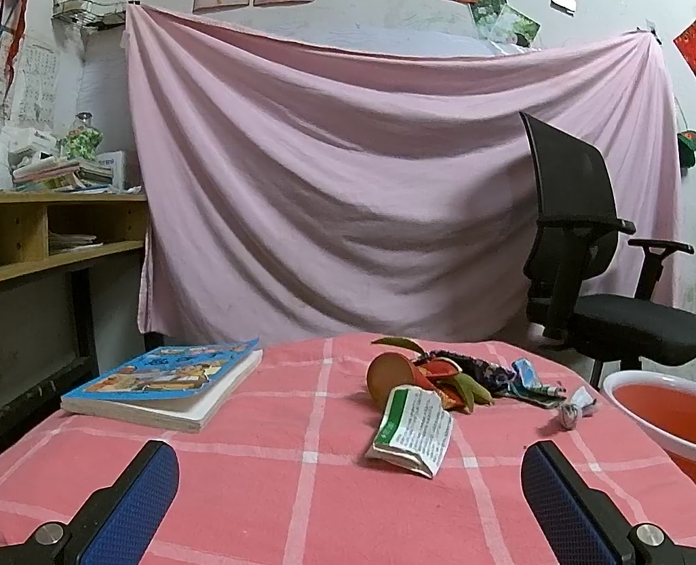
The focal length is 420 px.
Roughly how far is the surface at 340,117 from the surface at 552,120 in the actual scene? 673 millimeters
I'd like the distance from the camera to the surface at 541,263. 921 millimeters
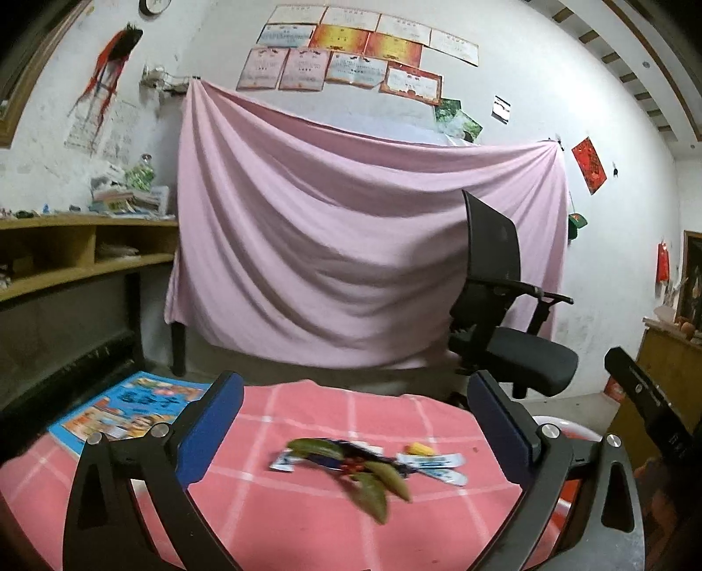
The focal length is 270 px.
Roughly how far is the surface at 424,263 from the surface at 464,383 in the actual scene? 660 millimeters
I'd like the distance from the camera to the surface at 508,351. 692 millimeters
